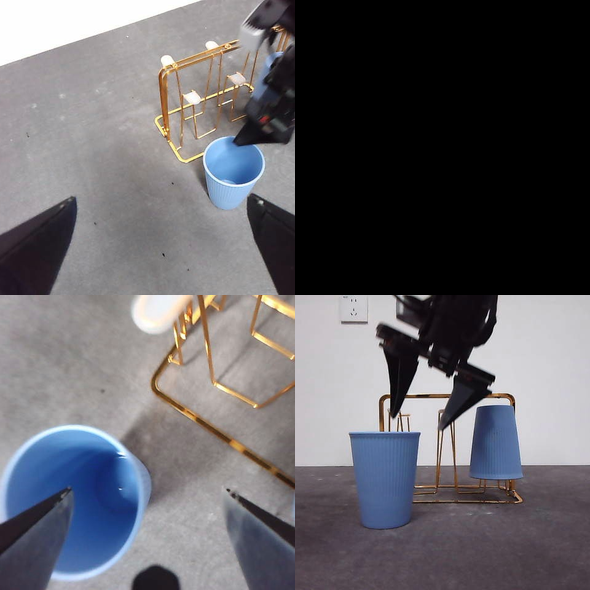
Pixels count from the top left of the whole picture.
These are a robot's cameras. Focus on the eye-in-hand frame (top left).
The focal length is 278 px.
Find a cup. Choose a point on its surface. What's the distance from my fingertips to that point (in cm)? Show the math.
Where the fingertips would meet: at (162, 204), depth: about 13.3 cm
Cup: at (233, 172), depth: about 46.4 cm
Forward = object depth - fingertip depth = 46.4 - 13.3 = 33.1 cm
Right of the fingertips: about 11.8 cm
Down from the fingertips: about 1.4 cm
Straight-line distance = sqrt(forward^2 + right^2 + down^2) = sqrt(33.1^2 + 11.8^2 + 1.4^2) = 35.2 cm
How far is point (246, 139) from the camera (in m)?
0.41
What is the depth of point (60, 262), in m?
0.11
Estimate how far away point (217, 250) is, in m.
0.42
